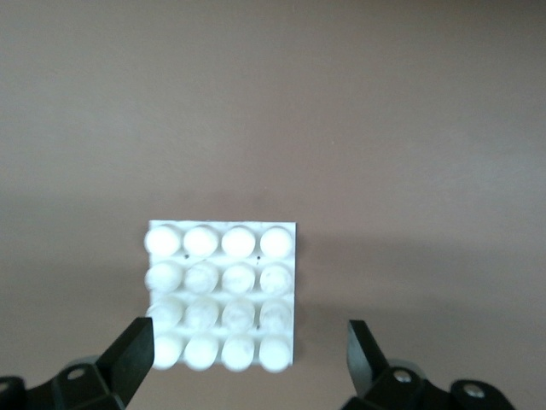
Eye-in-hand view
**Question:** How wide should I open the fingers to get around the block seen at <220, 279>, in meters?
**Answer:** The width of the block seen at <220, 279> is 0.127 meters.

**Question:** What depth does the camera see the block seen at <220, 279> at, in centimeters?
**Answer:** In camera coordinates, the block seen at <220, 279> has a depth of 29.1 centimeters.

